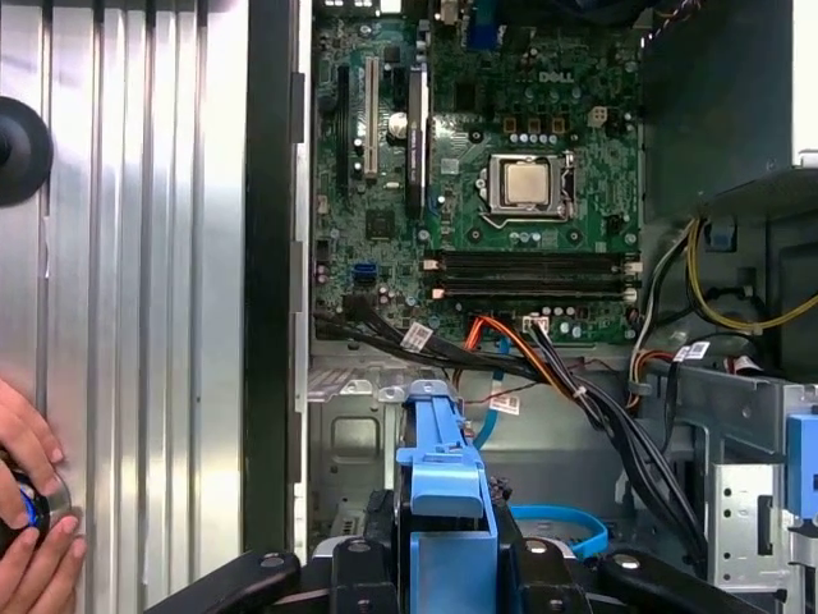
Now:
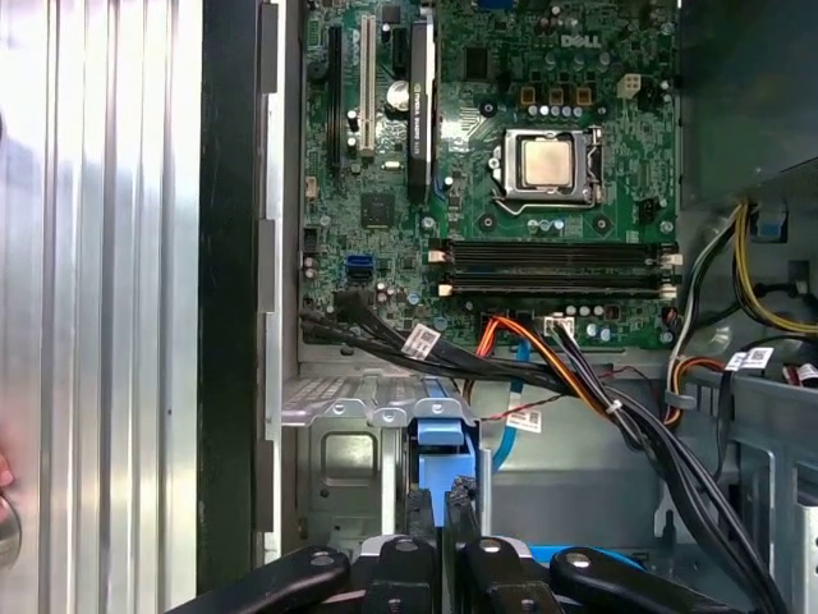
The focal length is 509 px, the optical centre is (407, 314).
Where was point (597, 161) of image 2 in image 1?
[570, 182]
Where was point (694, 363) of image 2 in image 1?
[652, 356]
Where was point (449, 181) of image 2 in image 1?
[441, 199]
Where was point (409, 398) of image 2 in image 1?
[407, 383]
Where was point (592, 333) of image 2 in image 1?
[565, 330]
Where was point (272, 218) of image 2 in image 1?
[300, 240]
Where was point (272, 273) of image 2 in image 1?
[300, 282]
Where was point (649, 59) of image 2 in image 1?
[615, 93]
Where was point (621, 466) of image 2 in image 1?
[590, 446]
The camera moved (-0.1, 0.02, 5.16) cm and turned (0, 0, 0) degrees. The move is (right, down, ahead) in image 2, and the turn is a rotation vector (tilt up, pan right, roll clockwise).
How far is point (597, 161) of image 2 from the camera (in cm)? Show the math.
Same point in image 1: (570, 182)
Lens distortion: small
With the camera's turn undone = (570, 182) rotated by (0, 0, 0) degrees = (570, 182)
Shift in x = 570 - 597 = -27 px
Pixels from centre = 570 - 407 = 163 px
Depth = (focal length * move right - pixels from centre * move ahead) / shift = (509 * (-0.1) - 163 * 5.16) / (-27) = (-50.9 - 841.08) / (-27) = -891.98 / (-27) = 33.0 cm
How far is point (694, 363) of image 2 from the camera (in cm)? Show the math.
Same point in image 1: (652, 356)
Lens distortion: small
With the camera's turn undone = (652, 356) rotated by (0, 0, 0) degrees = (652, 356)
Shift in x = 652 - 694 = -42 px
Pixels from centre = 652 - 407 = 245 px
Depth = (focal length * move right - pixels from centre * move ahead) / shift = (509 * (-0.1) - 245 * 5.16) / (-42) = (-50.9 - 1264.2) / (-42) = -1315.1 / (-42) = 31.3 cm
